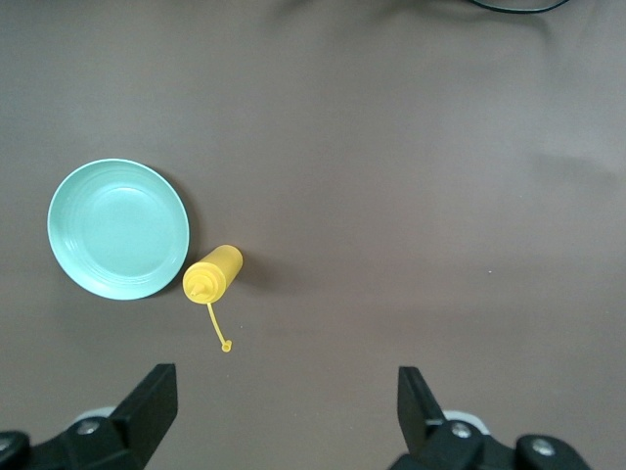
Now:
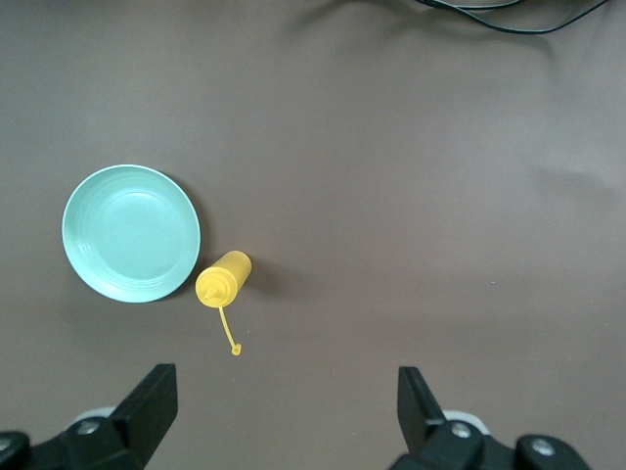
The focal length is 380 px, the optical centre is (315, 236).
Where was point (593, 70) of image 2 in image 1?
[591, 49]
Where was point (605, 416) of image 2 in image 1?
[607, 406]
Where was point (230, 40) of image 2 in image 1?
[214, 27]
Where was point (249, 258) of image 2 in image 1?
[240, 253]
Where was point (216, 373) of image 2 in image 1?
[210, 370]
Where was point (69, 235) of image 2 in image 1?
[56, 232]
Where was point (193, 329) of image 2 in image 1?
[185, 326]
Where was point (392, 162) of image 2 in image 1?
[385, 150]
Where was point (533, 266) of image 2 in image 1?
[532, 255]
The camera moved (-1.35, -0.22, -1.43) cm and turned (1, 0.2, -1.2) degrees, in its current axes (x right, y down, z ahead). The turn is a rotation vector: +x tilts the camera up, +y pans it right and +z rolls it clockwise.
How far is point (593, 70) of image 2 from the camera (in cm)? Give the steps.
In image 1: (591, 49)
Lens distortion: small
Corrected for the turn = (591, 49) rotated by (-1, -0.2, 1.2) degrees = (590, 63)
Shift in y = 63 - 70 = -7 px, too small to triangulate
Depth ≈ 53.4 cm
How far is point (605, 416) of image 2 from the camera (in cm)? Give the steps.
In image 1: (607, 406)
Lens distortion: small
Corrected for the turn = (607, 406) rotated by (-1, -0.2, 1.2) degrees = (604, 420)
Shift in y = 420 - 416 = 4 px, too small to triangulate
Depth ≈ 60.0 cm
